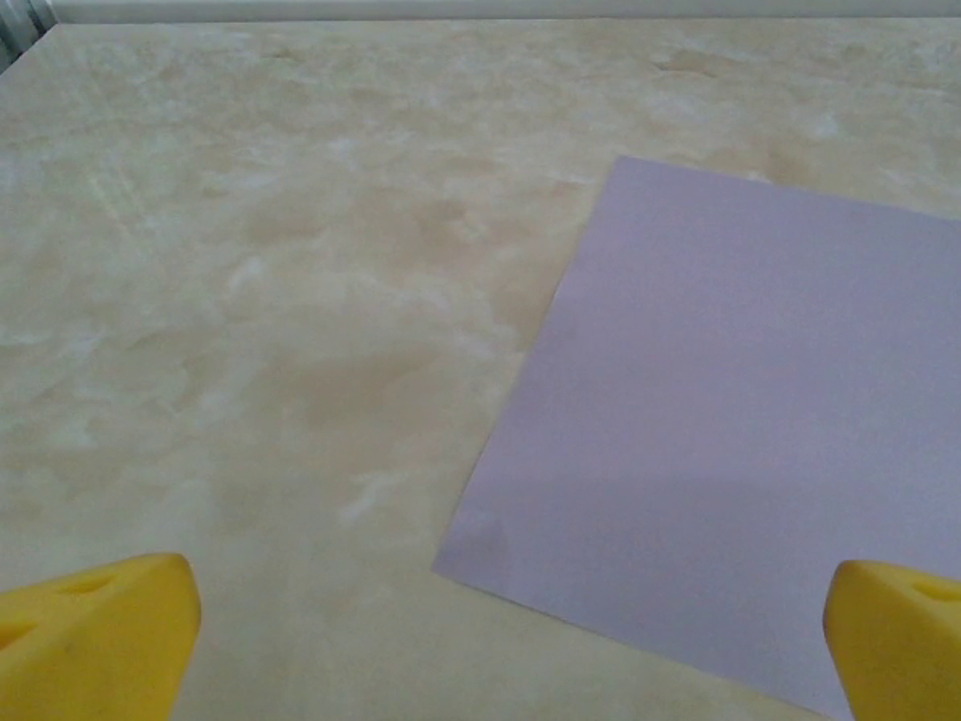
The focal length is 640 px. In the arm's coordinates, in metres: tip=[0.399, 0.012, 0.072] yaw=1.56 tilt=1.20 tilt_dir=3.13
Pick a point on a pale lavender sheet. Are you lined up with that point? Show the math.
Pale lavender sheet: pixel (775, 385)
Spot straight below the gripper: (504, 701)
Gap right in the picture ≈ 0.082 m
Gap up in the picture ≈ 0.089 m
Picture right, in the arm's axes = (cos(yaw), sin(yaw)) = (cos(1.56), sin(1.56)) = (0.011, 1.000)
Picture up, in the arm's axes = (-sin(yaw), cos(yaw)) = (-1.000, 0.011)
Move = gap right × picture right + gap up × picture up = 0.082 × (0.011, 1.000) + 0.089 × (-1.000, 0.011) = (-0.088, 0.083) m
Target = tip + move = (0.399, 0.012) + (-0.088, 0.083) = (0.311, 0.095) m
Length of the move = √((-0.088)² + 0.083²) = 0.121 m
Lined up (within 0.02 m)? 0.121 ≥ 0.02, so no
